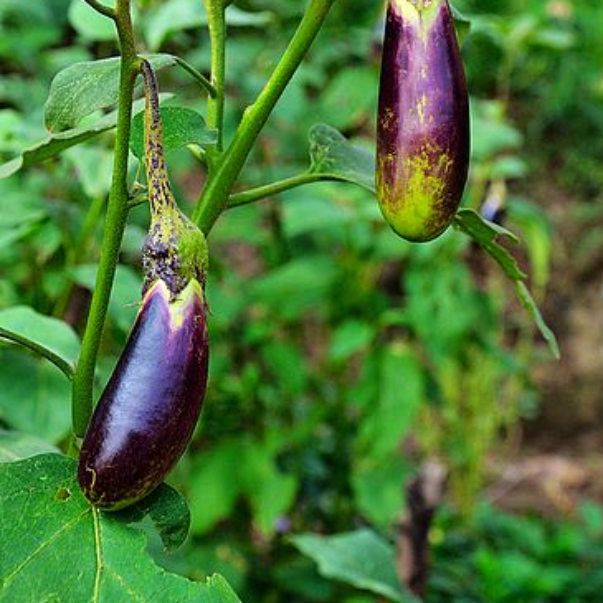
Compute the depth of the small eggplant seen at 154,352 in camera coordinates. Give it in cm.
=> I'd say 86.2 centimetres.
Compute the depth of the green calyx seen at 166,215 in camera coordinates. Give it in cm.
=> I'd say 87.3 centimetres.
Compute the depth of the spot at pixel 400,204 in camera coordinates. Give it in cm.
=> I'd say 88.2 centimetres.
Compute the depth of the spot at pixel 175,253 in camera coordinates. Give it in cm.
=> I'd say 87.4 centimetres.
